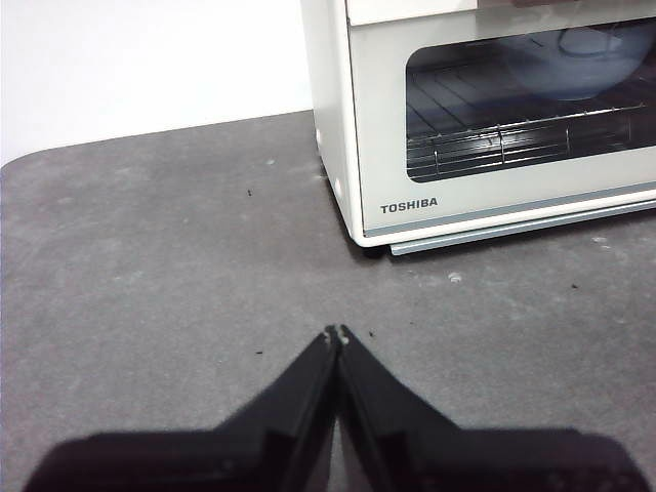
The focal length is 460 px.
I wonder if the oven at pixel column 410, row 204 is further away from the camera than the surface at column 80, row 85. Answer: no
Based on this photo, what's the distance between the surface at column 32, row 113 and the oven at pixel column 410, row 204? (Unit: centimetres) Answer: ~61.1cm
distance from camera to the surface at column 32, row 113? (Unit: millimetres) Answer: ~667mm
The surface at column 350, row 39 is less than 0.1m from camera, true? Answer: no
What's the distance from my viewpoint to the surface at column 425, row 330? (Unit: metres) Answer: ~0.302m
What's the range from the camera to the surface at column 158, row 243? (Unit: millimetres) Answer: ~431mm
